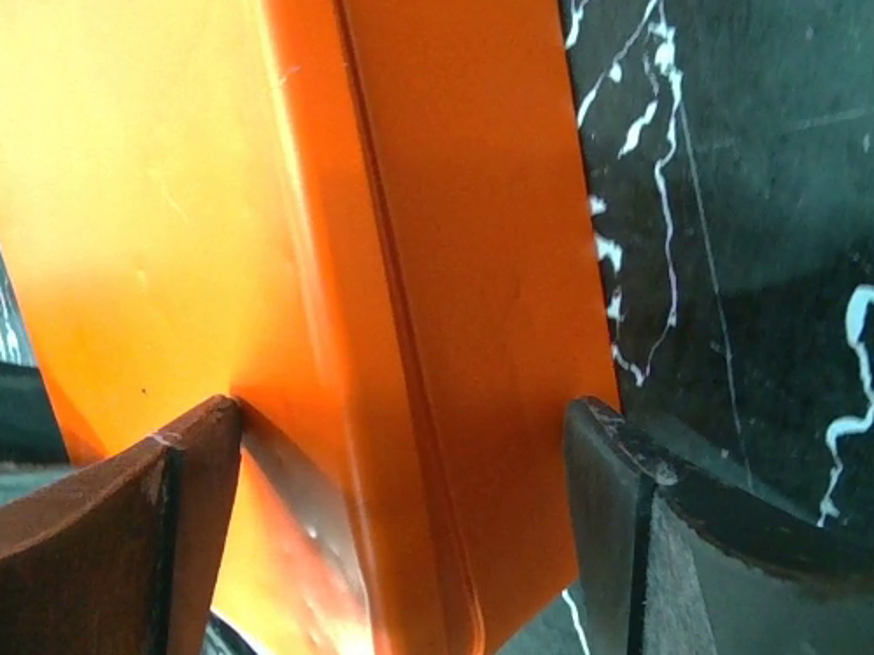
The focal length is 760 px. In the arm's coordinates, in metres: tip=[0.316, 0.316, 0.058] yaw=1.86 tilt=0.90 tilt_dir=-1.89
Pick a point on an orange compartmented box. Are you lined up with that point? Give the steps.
Orange compartmented box: pixel (256, 74)
Where the gripper would land, going straight down: (401, 412)
Gap right in the picture ≈ -0.001 m
Gap up in the picture ≈ 0.065 m
Picture right, in the arm's axes = (cos(yaw), sin(yaw)) = (cos(1.86), sin(1.86)) = (-0.285, 0.958)
Picture up, in the arm's axes = (-sin(yaw), cos(yaw)) = (-0.958, -0.285)
Move = gap right × picture right + gap up × picture up = -0.001 × (-0.285, 0.958) + 0.065 × (-0.958, -0.285) = (-0.062, -0.019) m
Target = tip + move = (0.316, 0.316) + (-0.062, -0.019) = (0.254, 0.297) m
Distance to move = √((-0.062)² + (-0.019)²) = 0.065 m
Lined up (within 0.02 m)? 0.065 ≥ 0.02, so no
